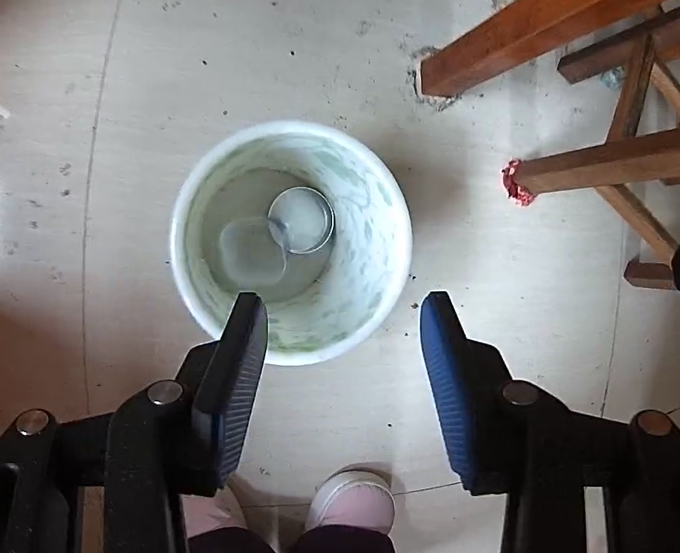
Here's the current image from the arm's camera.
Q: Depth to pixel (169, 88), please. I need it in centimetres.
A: Looks like 45.0 cm.
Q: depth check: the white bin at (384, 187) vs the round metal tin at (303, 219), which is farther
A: The round metal tin is deeper.
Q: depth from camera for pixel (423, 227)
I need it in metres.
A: Its depth is about 0.550 m.
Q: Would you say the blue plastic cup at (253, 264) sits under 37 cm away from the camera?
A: No.
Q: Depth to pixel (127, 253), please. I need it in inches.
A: I'd estimate 18.1 in.
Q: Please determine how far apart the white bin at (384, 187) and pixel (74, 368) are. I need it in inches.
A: About 15.5 in.
